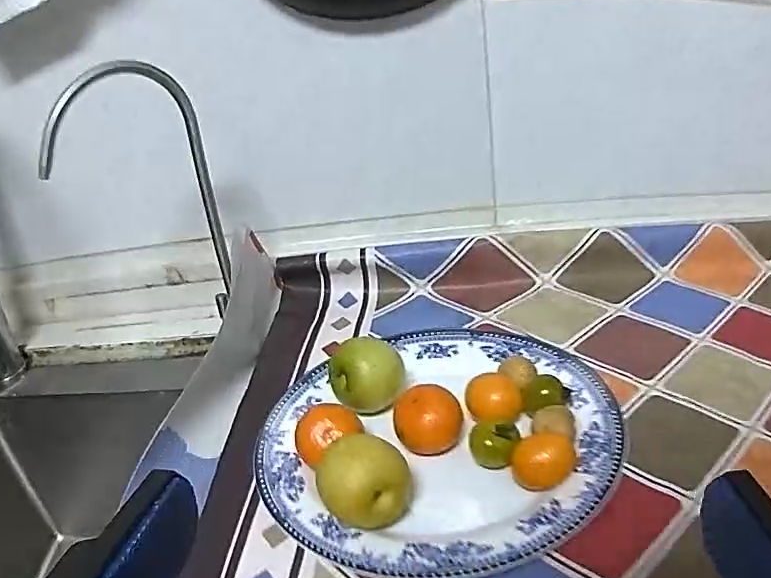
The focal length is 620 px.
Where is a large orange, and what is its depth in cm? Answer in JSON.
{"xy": [425, 413], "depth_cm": 34.7}
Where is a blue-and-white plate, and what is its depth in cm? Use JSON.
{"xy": [469, 521], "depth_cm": 30.7}
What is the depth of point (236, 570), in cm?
28.8
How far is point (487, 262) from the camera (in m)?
0.54
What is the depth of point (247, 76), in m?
0.48
